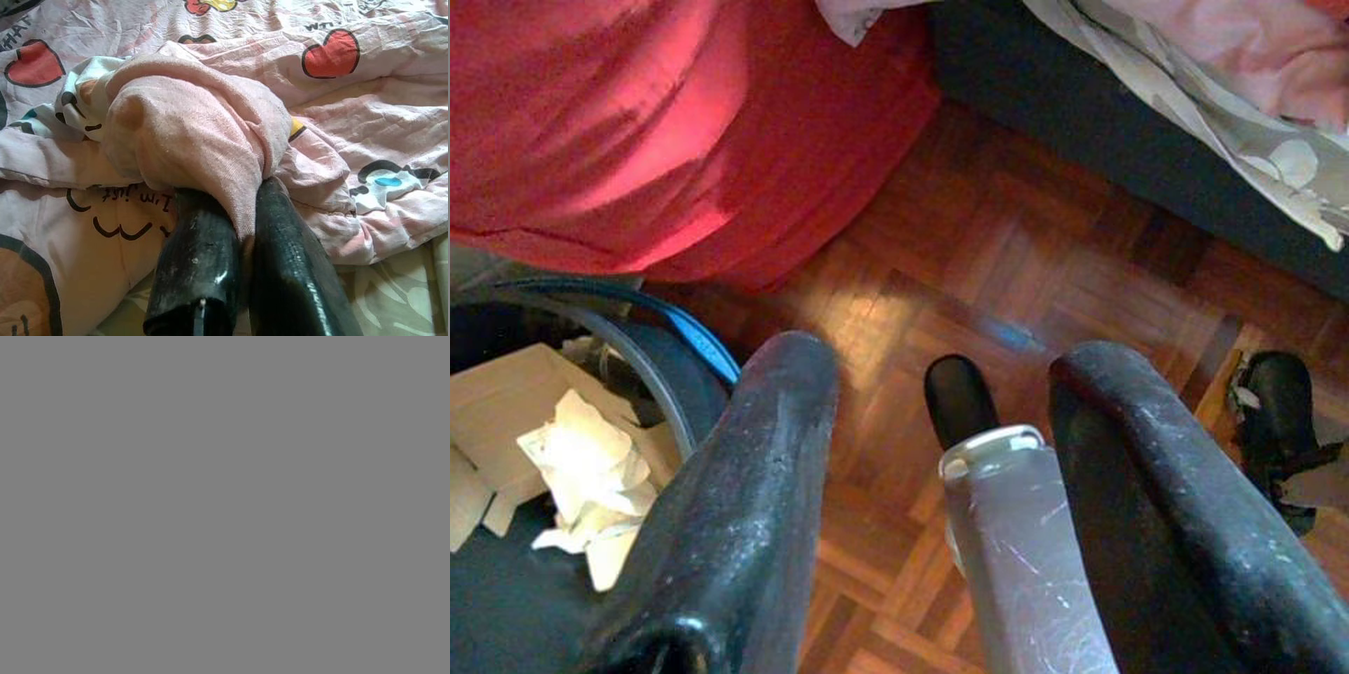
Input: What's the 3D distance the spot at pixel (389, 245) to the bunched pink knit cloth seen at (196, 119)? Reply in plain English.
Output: I'd say 245 millimeters.
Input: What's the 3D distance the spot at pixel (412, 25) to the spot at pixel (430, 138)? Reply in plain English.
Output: I'd say 132 millimeters.
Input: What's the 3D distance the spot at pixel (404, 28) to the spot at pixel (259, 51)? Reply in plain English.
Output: I'd say 167 millimeters.
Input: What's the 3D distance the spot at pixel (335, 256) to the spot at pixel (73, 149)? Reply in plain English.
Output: I'd say 270 millimeters.
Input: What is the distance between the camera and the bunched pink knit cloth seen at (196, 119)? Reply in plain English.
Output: Around 72 millimeters.
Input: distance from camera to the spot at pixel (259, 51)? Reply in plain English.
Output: It's roughly 331 millimeters from the lens.
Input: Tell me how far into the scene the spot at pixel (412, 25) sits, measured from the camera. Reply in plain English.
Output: The depth is 317 millimeters.
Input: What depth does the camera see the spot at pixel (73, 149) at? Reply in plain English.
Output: Maybe 287 millimeters.
